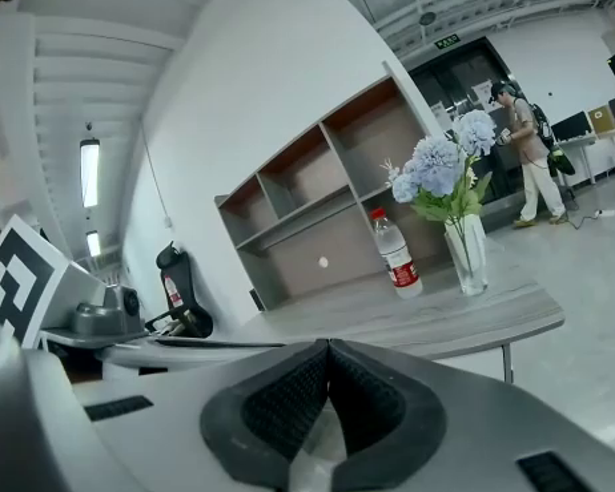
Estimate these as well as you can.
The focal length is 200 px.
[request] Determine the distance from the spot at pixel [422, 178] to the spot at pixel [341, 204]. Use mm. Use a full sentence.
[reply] The segment joining the spot at pixel [422, 178] and the spot at pixel [341, 204] has a length of 486 mm.
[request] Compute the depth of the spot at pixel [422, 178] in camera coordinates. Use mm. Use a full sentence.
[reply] The estimated depth of the spot at pixel [422, 178] from the camera is 235 mm.
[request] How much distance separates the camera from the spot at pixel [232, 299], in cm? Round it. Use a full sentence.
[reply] The depth of the spot at pixel [232, 299] is 131 cm.
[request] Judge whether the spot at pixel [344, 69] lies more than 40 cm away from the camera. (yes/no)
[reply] yes
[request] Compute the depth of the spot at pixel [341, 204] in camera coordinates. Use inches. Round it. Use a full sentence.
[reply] The z-distance from the camera to the spot at pixel [341, 204] is 28 in.
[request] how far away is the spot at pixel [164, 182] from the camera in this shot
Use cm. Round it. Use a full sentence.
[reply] The distance from the camera to the spot at pixel [164, 182] is 149 cm.
